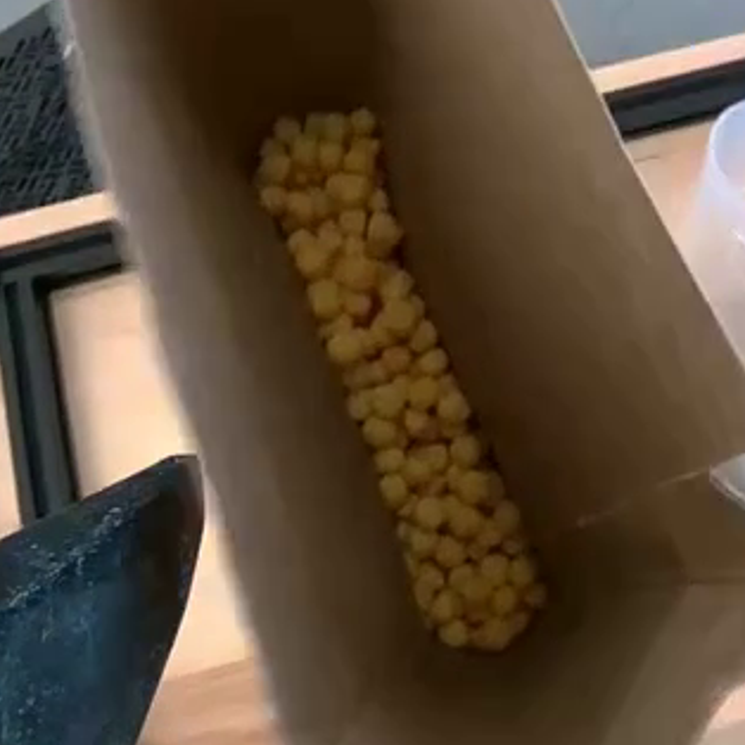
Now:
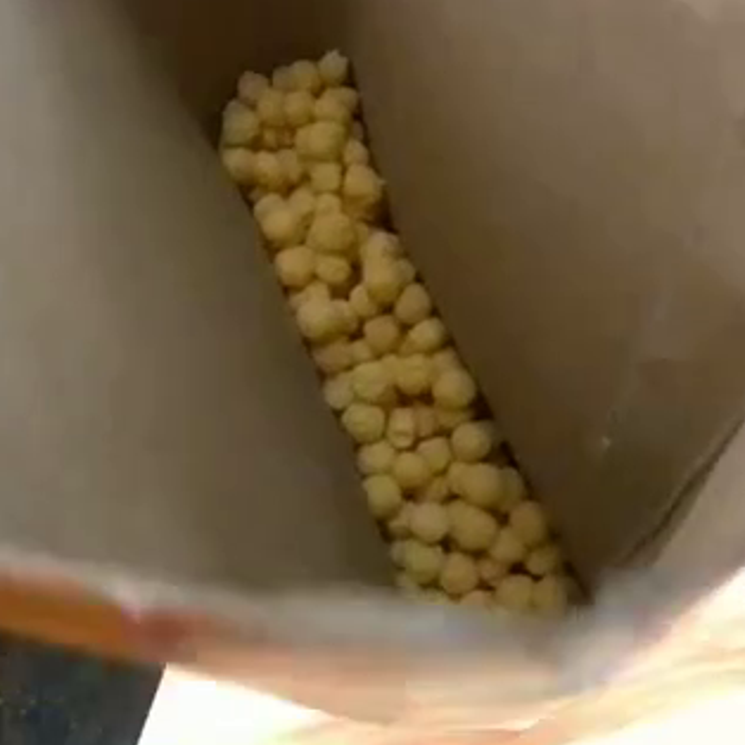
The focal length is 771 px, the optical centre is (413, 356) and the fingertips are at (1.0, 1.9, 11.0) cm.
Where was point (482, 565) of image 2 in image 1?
[470, 547]
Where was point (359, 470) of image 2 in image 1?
[375, 472]
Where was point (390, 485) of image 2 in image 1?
[400, 482]
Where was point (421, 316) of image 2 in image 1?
[428, 346]
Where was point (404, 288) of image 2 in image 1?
[418, 324]
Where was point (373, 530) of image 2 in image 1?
[387, 519]
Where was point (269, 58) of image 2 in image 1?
[303, 105]
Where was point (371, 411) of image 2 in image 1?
[387, 424]
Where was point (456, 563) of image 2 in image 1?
[448, 544]
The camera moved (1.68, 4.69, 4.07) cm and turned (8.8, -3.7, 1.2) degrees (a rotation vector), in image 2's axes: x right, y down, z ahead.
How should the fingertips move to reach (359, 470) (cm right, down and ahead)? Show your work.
Same point in image 1: (375, 472)
Lens distortion: small
With the camera's turn undone = (375, 472) rotated by (-8.8, 3.7, -1.2) degrees = (428, 597)
Shift in y = 597 - 470 = 127 px
Pixels from centre = 597 - 356 = 241 px
Depth = (focal length · move down - pixels from centre · move ahead) / shift = (771 · 4.69 - 241 · 4.07) / 127 = (3615.99 - 980.87) / 127 = 2635.12 / 127 = 20.7 cm
Right of the camera = (x - centre x) · depth / focal length = (359 - 413) · 20.7 / 771 = -1.4 cm
Down from the camera = (y - centre y) · depth / focal length = (470 - 356) · 20.7 / 771 = 3.1 cm
From the fingertips = (right, down, depth) - fingertips = (-1.4, 3.1, 20.7) - (1.0, 1.9, 11.0) = (-2.4, 1.2, 9.7) cm
Is that point where the fingertips would close? no
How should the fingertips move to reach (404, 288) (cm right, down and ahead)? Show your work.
Same point in image 1: (418, 324)
Lens distortion: small
With the camera's turn undone = (418, 324) rotated by (-8.8, 3.7, -1.2) degrees = (469, 442)
Shift in y = 442 - 288 = 154 px
Pixels from centre = 442 - 356 = 86 px
Depth = (focal length · move down - pixels from centre · move ahead) / shift = (771 · 4.69 - 86 · 4.07) / 154 = (3615.99 - 350.02) / 154 = 3265.97 / 154 = 21.2 cm
Right of the camera = (x - centre x) · depth / focal length = (404 - 413) · 21.2 / 771 = -0.2 cm
Down from the camera = (y - centre y) · depth / focal length = (288 - 356) · 21.2 / 771 = -1.9 cm
From the fingertips = (right, down, depth) - fingertips = (-0.2, -1.9, 21.2) - (1.0, 1.9, 11.0) = (-1.2, -3.8, 10.2) cm
Is that point where the fingertips would close? no
